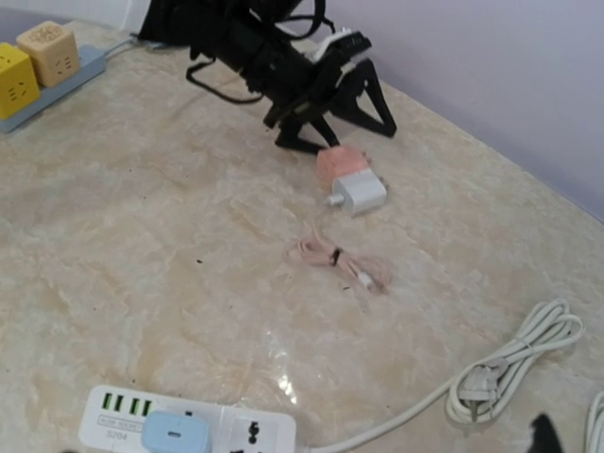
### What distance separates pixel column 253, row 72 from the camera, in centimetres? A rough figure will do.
The depth is 45 centimetres.

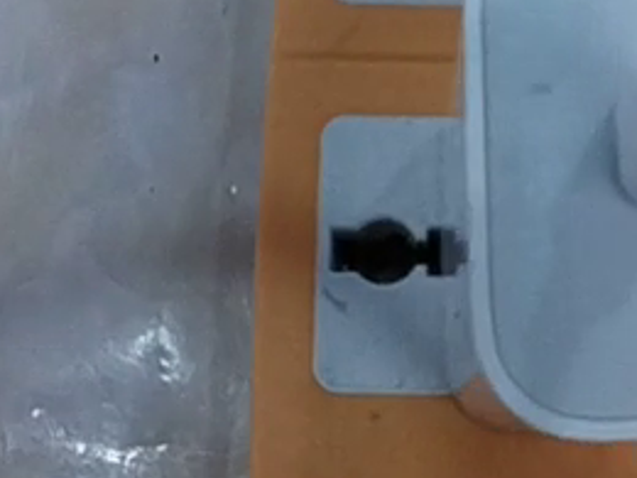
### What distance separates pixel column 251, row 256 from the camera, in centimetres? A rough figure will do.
The depth is 14 centimetres.

